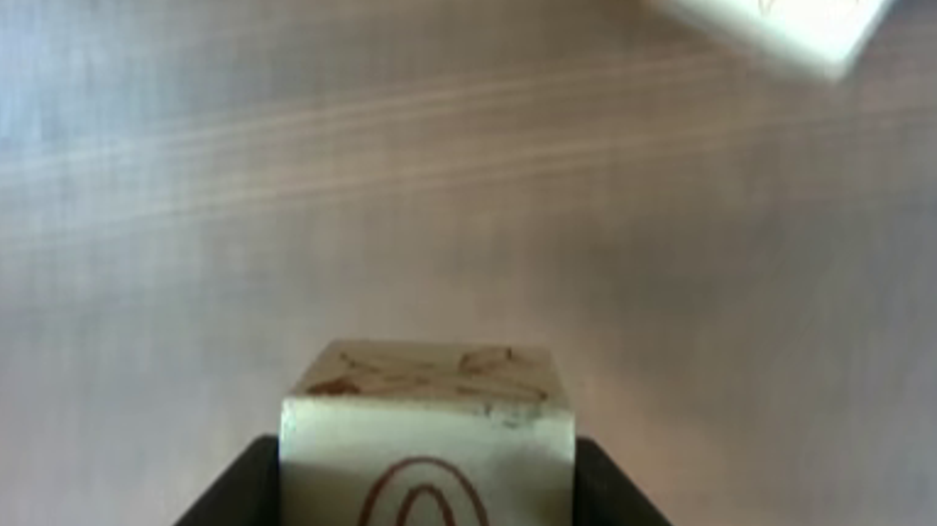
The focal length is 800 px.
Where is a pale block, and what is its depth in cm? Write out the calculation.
Location: (424, 426)
Edge pixels: (282, 484), (571, 484)
Size in pixels = 571 - 282 = 289 px
Real size: about 3.0 cm
Depth = focal length * real size / size in pixels = 800 * 3.0 / 289 = 8.3 cm
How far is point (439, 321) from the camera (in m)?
0.166
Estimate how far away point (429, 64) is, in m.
0.157
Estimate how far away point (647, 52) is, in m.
0.153
